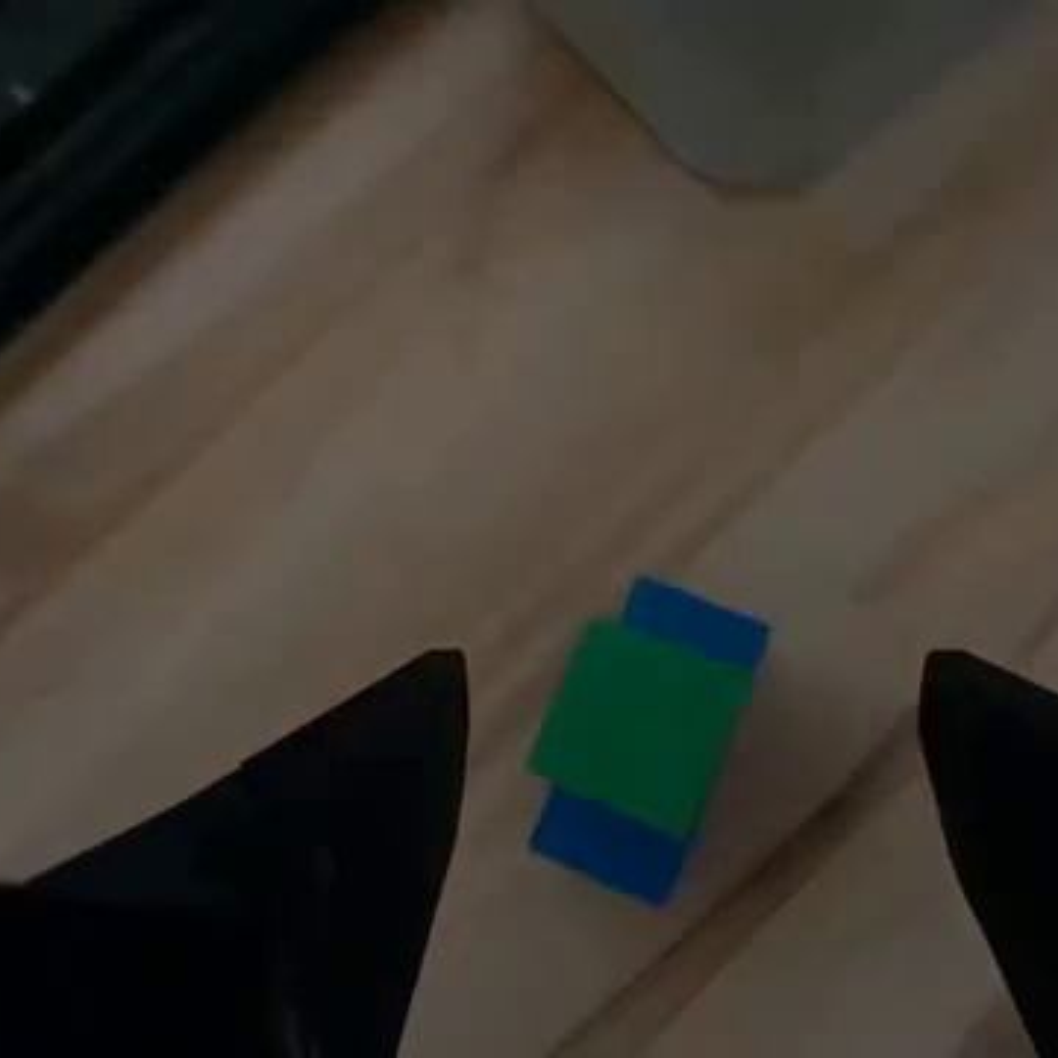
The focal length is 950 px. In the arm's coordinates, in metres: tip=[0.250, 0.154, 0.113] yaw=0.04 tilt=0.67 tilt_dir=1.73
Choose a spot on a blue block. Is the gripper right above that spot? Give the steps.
Blue block: pixel (609, 844)
Spot straight below the gripper: (710, 754)
Offset right in the picture ≈ -0.022 m
Offset up in the picture ≈ -0.015 m
Picture right, in the arm's axes = (cos(yaw), sin(yaw)) = (cos(0.04), sin(0.04)) = (0.999, 0.040)
Picture up, in the arm's axes = (-sin(yaw), cos(yaw)) = (-0.040, 0.999)
Move = offset right * picture right + offset up * picture up = -0.022 * (0.999, 0.040) + (-0.015) * (-0.040, 0.999) = (-0.021, -0.016) m
New position = tip + move = (0.250, 0.154) + (-0.021, -0.016) = (0.229, 0.138) m
Distance to move = sqrt((-0.021)^2 + (-0.016)^2) = 0.026 m
Lined up (within 0.02 m)? 0.026 >= 0.02, so no
